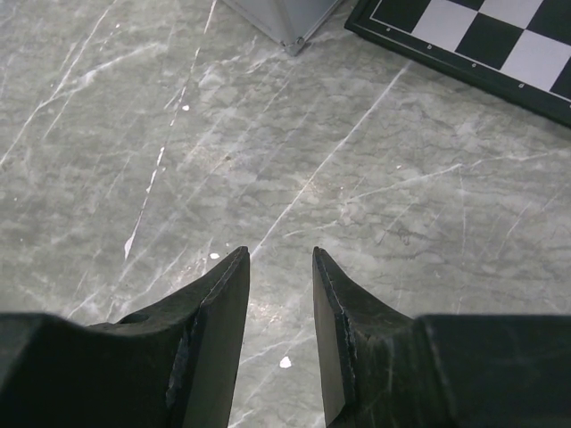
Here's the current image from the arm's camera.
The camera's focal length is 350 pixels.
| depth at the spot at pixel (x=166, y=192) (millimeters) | 324 |
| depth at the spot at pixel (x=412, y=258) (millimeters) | 270 |
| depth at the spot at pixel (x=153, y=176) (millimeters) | 329 |
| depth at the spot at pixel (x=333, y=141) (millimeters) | 295 |
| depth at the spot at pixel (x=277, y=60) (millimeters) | 315 |
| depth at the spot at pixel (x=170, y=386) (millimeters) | 60 |
